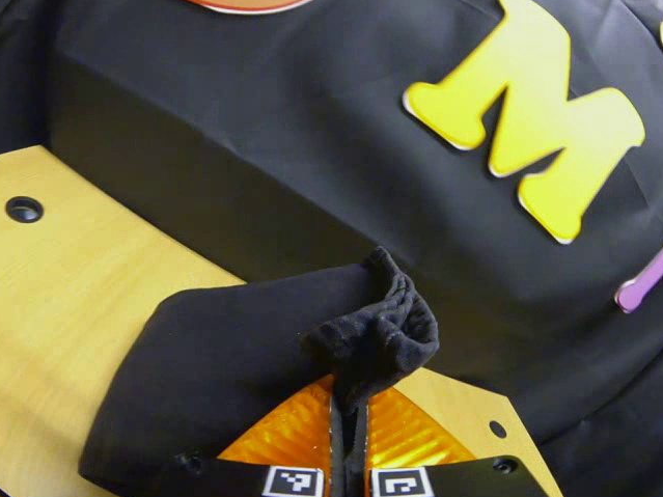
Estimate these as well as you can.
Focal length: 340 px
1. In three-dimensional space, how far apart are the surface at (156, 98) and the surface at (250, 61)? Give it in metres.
0.122
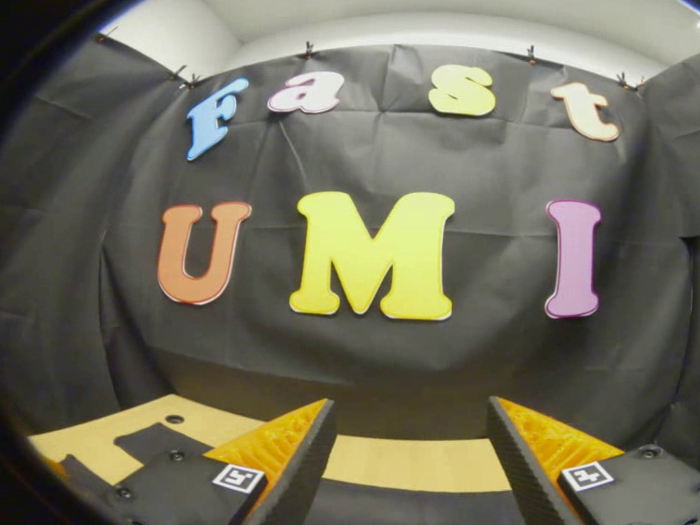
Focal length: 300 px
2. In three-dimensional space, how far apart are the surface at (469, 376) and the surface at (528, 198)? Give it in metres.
0.505
